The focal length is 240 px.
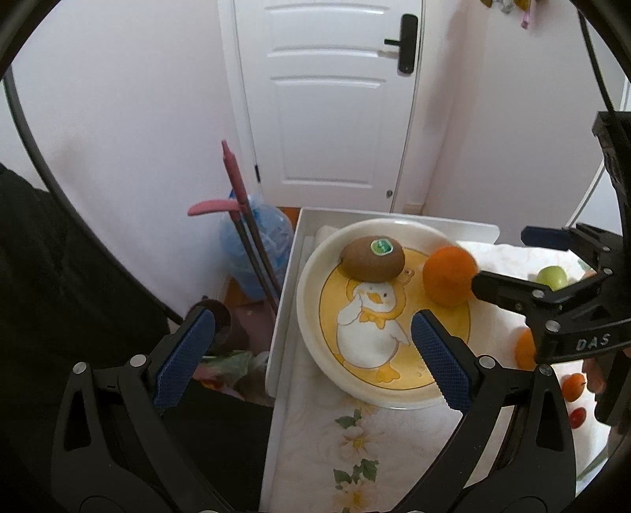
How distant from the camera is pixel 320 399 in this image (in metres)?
0.169

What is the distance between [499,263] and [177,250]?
814mm

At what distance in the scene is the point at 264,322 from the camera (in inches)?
36.93

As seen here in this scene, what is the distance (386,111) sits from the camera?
0.913 m

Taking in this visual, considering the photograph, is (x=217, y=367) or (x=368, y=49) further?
(x=368, y=49)

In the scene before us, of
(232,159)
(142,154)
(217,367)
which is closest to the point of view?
(232,159)

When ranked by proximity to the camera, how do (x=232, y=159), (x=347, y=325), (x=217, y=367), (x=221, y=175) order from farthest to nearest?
(x=221, y=175)
(x=217, y=367)
(x=232, y=159)
(x=347, y=325)

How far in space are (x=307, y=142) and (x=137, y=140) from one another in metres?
0.787

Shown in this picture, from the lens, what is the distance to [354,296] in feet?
0.759

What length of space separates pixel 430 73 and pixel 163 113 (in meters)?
0.985

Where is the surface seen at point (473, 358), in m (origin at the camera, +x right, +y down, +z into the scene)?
(0.057, 0.042, 0.066)

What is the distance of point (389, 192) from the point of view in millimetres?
1259

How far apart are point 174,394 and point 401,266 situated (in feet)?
0.705

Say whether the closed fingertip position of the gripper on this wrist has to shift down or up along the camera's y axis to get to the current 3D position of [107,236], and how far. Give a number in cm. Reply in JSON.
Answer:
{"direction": "up", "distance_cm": 4.7}

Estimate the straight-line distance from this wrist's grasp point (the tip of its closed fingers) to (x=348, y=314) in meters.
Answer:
0.099

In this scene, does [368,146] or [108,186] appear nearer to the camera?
[108,186]

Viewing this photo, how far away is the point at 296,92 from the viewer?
0.897 metres

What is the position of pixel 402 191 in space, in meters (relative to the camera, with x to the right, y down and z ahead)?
(0.479, -0.272, 1.232)

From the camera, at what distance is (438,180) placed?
1.076 meters

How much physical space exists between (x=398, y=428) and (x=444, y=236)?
203 millimetres

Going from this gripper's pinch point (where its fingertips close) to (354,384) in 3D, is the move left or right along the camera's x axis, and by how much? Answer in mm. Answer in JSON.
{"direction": "right", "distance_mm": 31}

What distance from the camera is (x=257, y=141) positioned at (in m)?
1.092

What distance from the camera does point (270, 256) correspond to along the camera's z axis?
31.27 inches

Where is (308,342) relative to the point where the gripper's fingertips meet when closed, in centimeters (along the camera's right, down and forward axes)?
(-0.4, 4.2, 4.3)

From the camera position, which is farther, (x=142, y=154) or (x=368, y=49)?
(x=368, y=49)

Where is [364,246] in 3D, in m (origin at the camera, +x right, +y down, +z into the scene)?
(0.048, 0.005, 0.227)

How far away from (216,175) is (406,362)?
943 mm
